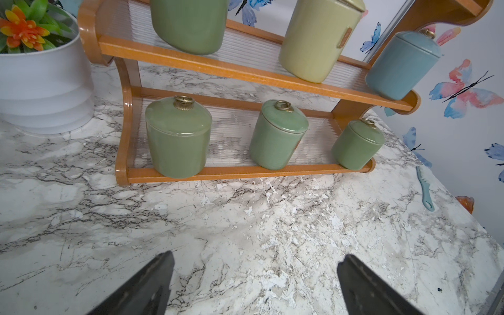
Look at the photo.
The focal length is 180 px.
In a mirrored, selfie-style preview of this shot, which way from the blue jar is the sage green canister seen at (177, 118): right or left? Answer: Right
To nudge the blue jar with the gripper, which way should the gripper head, right or left, from the camera's view? Answer: Right
In top-left-origin pixel coordinates, would checking whether the y of the blue jar is below the y of the sage green canister numerically return true? Answer: Yes
